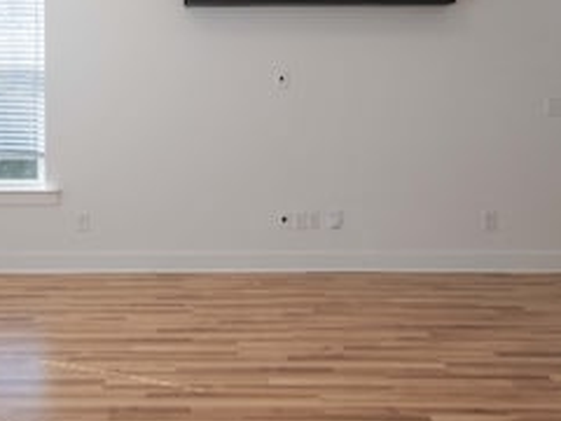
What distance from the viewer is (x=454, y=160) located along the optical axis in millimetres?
4882

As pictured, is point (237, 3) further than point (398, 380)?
Yes

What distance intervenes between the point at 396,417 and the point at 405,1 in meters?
2.89

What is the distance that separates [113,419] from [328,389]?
0.90 metres

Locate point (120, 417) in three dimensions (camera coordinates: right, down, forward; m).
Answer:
(-0.62, 0.77, 2.66)

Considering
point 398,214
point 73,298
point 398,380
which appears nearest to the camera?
point 398,380

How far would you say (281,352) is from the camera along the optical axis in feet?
11.2

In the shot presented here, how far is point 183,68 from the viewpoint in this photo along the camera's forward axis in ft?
15.1

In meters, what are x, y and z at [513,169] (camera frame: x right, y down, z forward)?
(1.60, -0.32, 4.93)

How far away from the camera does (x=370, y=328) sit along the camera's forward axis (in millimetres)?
3771

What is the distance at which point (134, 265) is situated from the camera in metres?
4.80

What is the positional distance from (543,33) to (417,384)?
2.88 meters

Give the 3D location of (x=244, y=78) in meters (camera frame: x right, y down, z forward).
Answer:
(-0.27, -0.94, 4.66)

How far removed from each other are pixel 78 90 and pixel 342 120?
187 cm

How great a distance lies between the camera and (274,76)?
4679 mm

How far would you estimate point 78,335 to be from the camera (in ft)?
11.5

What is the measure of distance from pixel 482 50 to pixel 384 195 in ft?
4.01

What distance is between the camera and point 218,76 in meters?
4.64

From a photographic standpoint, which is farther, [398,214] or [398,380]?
[398,214]

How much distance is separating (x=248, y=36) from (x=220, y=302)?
183cm

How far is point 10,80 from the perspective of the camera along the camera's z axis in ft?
14.8

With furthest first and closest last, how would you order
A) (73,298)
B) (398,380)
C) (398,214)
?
1. (398,214)
2. (73,298)
3. (398,380)

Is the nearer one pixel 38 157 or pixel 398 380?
pixel 398 380
